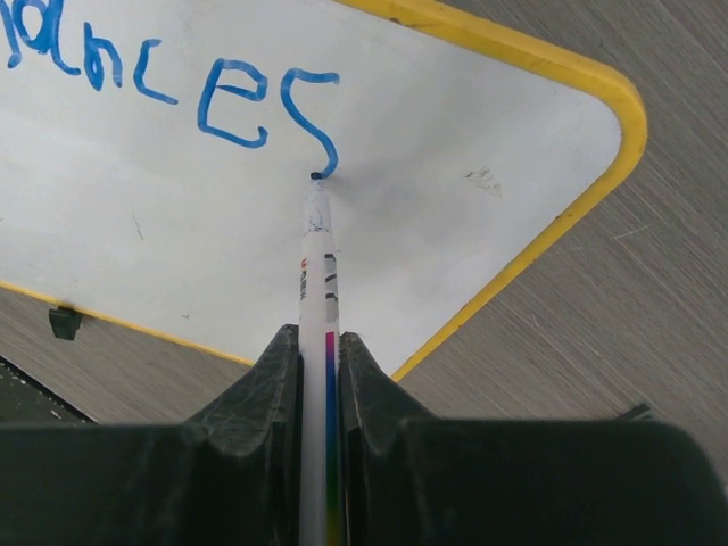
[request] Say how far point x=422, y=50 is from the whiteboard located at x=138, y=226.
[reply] Approx. 0.158 metres.
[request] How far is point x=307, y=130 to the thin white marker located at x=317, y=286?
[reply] Approx. 0.053 metres.
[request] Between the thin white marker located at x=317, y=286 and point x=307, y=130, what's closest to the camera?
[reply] The thin white marker located at x=317, y=286.
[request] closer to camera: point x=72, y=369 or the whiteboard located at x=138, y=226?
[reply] The whiteboard located at x=138, y=226.
